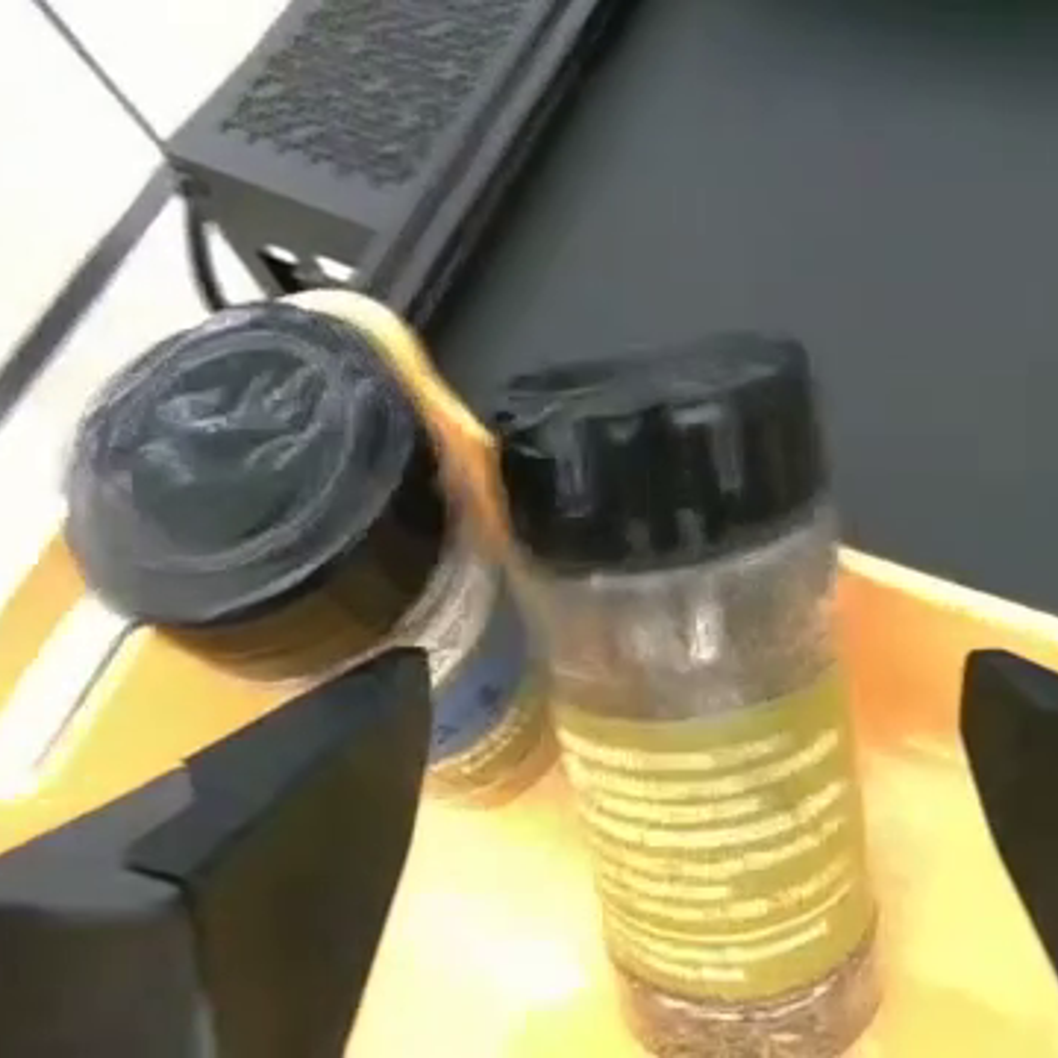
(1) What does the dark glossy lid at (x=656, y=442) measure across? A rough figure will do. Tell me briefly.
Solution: Around 1 inch, I'd say.
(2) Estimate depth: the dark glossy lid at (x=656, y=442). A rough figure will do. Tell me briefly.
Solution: Roughly 4 inches from the viewpoint.
